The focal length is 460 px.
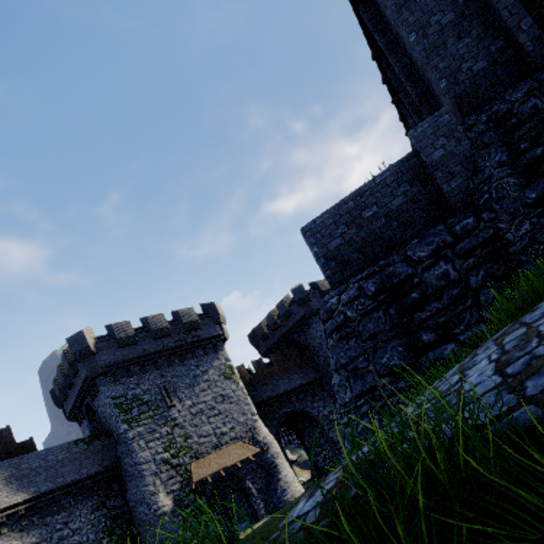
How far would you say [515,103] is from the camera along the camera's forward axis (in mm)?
10026

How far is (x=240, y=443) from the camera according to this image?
34312 mm

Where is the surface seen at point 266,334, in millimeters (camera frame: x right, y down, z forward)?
(-470, 6914, 49958)

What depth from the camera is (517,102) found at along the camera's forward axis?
32.9 feet

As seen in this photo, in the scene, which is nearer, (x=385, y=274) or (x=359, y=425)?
(x=359, y=425)

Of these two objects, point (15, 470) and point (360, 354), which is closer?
point (360, 354)

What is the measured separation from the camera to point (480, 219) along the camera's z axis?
935 centimetres

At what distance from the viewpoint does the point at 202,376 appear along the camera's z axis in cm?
3632

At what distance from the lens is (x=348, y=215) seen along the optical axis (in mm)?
11245

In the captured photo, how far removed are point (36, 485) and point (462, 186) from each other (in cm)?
2951

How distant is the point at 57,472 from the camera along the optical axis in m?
29.3

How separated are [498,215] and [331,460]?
37950 mm

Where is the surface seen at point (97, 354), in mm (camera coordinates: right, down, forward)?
(-11731, 5908, 33370)

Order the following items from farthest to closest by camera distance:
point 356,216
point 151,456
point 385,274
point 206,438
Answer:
1. point 206,438
2. point 151,456
3. point 356,216
4. point 385,274

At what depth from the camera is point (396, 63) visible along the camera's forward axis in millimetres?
14064

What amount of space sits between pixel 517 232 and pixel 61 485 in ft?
99.0

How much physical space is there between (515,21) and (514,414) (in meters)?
11.3

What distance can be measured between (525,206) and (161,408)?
29945mm

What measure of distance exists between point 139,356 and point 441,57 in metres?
29.0

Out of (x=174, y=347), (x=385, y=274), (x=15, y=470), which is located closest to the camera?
(x=385, y=274)

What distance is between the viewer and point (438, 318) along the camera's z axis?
29.6 ft

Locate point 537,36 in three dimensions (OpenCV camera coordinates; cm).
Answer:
(587, -512, 1026)

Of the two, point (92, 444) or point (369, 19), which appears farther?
point (92, 444)
